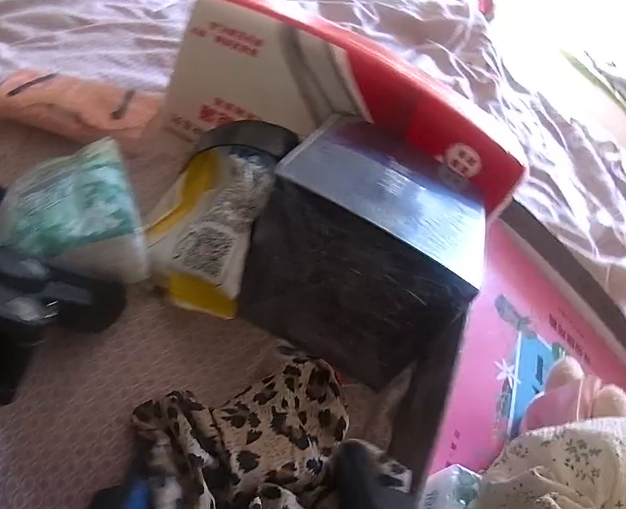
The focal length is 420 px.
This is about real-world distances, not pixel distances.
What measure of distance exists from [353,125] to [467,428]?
0.445 feet

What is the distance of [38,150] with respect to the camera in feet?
0.546

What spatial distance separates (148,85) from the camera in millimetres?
236

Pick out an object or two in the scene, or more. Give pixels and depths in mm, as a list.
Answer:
- floral soft toy (592,491): 82 mm
- dark-rimmed pink box (500,367): 190 mm
- leopard-print cloth (250,458): 100 mm

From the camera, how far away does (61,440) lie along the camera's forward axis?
100 mm

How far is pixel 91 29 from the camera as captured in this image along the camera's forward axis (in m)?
0.260

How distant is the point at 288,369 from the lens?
0.125 m

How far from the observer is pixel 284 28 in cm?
17.3

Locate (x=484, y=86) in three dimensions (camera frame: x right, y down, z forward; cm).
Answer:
(23.9, -24.1, 51.2)

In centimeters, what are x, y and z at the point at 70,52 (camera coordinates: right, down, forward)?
(-15.8, -15.3, 23.2)

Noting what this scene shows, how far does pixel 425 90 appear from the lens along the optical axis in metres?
0.175

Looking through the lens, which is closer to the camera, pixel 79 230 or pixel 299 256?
pixel 79 230

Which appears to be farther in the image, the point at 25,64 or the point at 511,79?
the point at 511,79

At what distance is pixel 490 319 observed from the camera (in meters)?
0.208

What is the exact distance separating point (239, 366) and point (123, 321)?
0.046m

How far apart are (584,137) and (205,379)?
2.676ft

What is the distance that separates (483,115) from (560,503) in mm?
179

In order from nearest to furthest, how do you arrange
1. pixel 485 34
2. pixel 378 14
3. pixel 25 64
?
pixel 25 64 → pixel 378 14 → pixel 485 34
